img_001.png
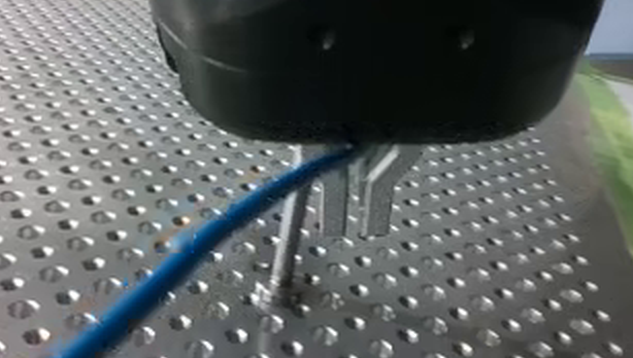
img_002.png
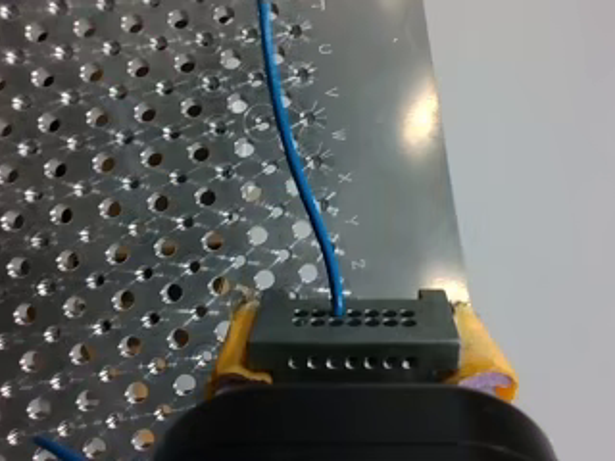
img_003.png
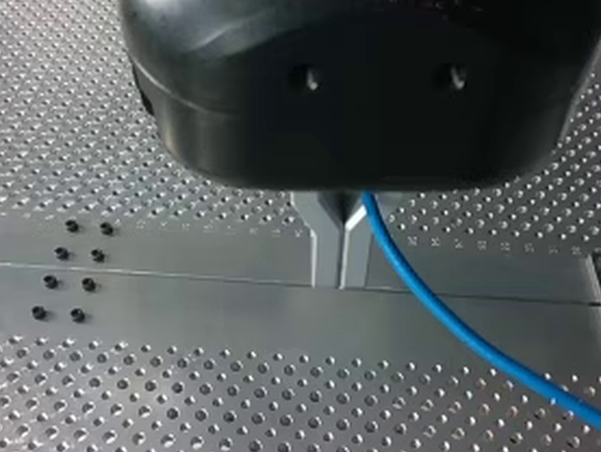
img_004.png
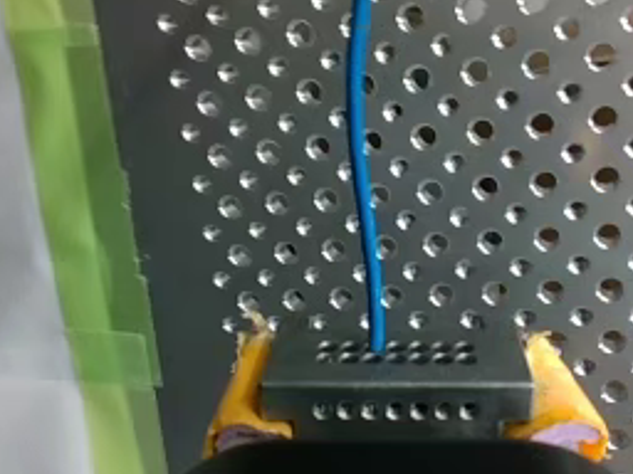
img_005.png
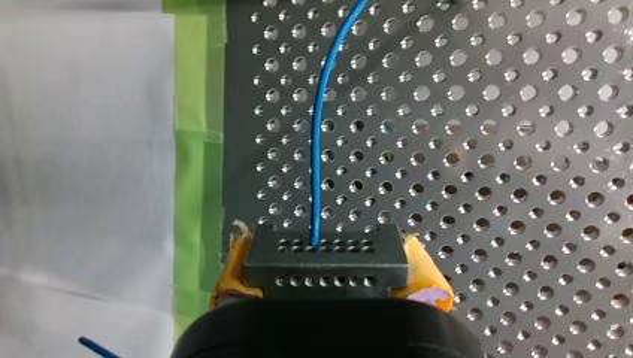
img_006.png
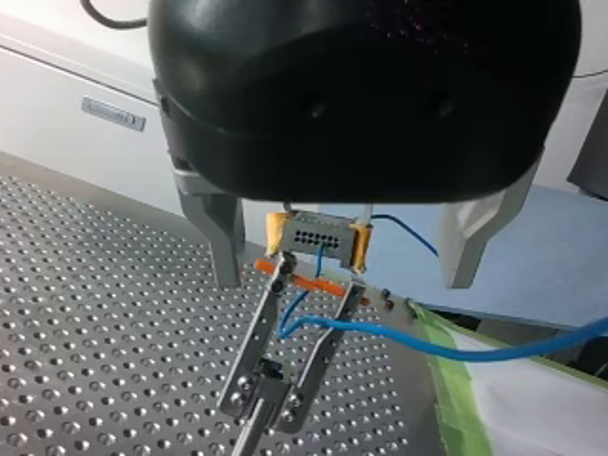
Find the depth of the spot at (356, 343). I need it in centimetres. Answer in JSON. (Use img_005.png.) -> {"result_cm": 7.4}
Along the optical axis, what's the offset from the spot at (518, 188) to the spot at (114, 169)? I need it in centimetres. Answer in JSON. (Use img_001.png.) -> {"result_cm": -5.7}
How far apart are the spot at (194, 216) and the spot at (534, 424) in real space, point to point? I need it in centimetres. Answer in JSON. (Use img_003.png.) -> {"result_cm": 32.3}
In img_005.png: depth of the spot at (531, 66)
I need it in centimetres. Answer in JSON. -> {"result_cm": 25.7}
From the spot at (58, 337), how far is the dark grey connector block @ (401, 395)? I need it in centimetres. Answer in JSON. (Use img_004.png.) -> {"result_cm": 27.2}
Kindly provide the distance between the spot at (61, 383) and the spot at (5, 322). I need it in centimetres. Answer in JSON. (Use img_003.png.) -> {"result_cm": 7.5}
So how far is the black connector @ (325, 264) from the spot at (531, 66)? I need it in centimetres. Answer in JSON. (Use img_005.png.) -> {"result_cm": 21.1}
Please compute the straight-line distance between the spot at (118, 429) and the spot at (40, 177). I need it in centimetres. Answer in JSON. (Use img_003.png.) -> {"result_cm": 27.1}
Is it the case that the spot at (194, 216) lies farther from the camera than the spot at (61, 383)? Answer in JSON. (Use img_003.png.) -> {"result": true}
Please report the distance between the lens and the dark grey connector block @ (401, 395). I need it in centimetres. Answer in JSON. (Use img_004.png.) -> {"result_cm": 10.6}
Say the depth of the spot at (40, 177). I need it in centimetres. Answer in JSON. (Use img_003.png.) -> {"result_cm": 61.2}
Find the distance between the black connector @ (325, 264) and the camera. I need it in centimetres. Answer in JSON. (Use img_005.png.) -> {"result_cm": 10.7}
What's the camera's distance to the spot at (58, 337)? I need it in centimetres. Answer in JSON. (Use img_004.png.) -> {"result_cm": 34.5}
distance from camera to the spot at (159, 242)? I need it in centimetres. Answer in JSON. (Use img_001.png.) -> {"result_cm": 25.3}
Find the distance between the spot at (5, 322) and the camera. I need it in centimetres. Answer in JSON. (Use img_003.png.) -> {"result_cm": 50.6}
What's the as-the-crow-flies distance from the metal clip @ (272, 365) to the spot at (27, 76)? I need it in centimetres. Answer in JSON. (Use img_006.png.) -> {"result_cm": 104.0}
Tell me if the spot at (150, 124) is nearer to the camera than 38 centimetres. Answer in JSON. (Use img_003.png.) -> {"result": false}
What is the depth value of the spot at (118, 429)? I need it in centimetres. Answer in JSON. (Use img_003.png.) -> {"result_cm": 45.3}
